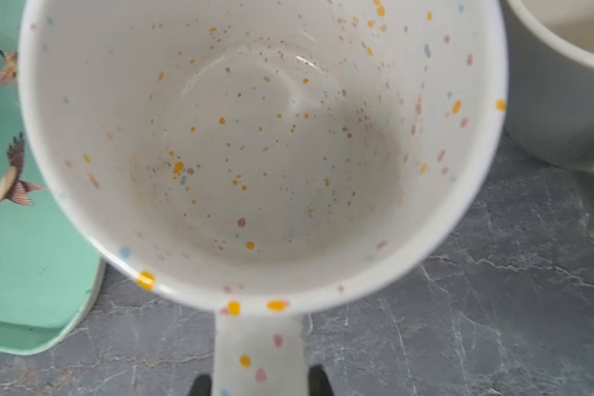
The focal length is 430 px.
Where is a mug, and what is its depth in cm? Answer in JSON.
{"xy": [264, 61], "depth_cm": 13.5}
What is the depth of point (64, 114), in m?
0.09
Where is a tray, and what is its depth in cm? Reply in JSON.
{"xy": [14, 292], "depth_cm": 28.5}
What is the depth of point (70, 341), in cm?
26.0
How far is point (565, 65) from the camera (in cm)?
11.9
